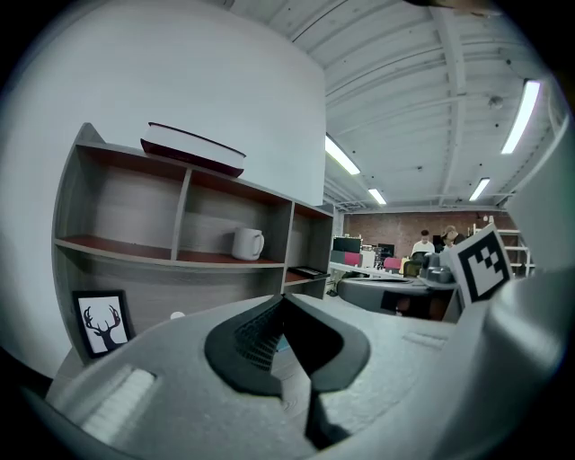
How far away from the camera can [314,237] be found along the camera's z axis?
65.4cm

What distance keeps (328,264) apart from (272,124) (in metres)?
0.687

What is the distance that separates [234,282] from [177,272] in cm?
18.7

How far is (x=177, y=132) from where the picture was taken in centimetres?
19.0

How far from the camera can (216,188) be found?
378 mm

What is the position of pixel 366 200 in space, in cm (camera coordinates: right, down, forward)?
(285.5, -99.6, 442.0)

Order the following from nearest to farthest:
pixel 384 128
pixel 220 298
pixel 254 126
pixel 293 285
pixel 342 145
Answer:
1. pixel 220 298
2. pixel 254 126
3. pixel 293 285
4. pixel 384 128
5. pixel 342 145

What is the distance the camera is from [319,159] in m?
0.741

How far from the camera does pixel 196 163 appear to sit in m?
0.247

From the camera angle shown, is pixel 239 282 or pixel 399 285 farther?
pixel 239 282

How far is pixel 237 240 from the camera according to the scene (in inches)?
14.69

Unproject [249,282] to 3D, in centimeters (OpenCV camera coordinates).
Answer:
(-13.8, 20.1, 47.4)

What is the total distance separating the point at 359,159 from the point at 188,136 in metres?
3.124

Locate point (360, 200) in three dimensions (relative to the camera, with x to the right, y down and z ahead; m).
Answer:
(2.649, -0.991, 4.450)

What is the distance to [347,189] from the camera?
154.86 inches

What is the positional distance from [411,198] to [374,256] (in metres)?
3.306

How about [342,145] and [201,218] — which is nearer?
[201,218]

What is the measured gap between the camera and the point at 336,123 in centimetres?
172.6

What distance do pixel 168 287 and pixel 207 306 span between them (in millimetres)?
139

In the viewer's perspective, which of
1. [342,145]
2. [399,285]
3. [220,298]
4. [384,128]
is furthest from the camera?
[342,145]

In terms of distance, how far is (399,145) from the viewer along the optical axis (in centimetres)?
177.3

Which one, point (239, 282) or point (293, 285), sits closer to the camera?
point (239, 282)

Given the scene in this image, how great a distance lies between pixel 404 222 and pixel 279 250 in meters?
5.598
